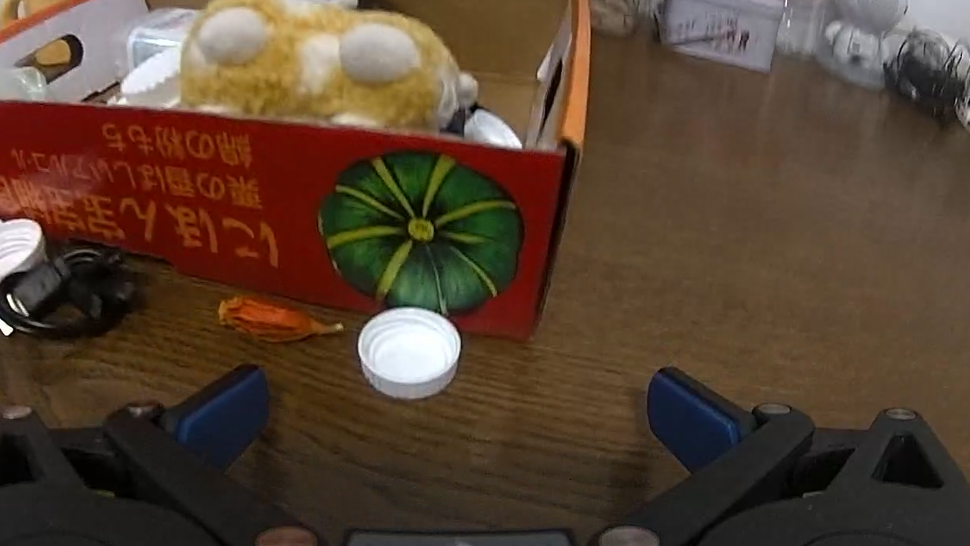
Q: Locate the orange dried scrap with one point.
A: (271, 319)
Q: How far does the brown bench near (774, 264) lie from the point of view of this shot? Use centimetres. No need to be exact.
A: roughly 23 centimeters
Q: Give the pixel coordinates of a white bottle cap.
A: (410, 352)
